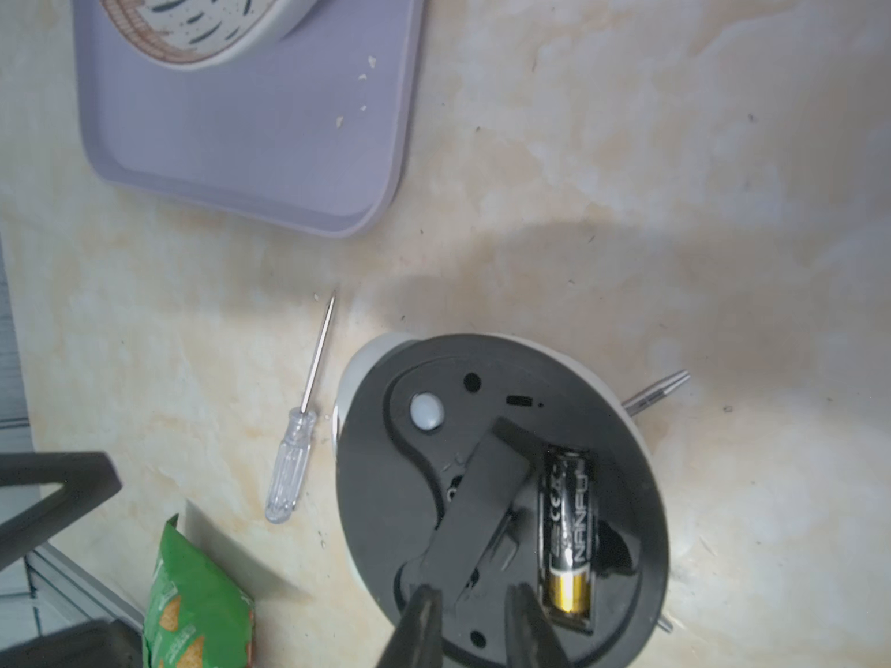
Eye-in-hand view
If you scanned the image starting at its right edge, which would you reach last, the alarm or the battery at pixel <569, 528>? The alarm.
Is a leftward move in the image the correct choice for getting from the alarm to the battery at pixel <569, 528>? No.
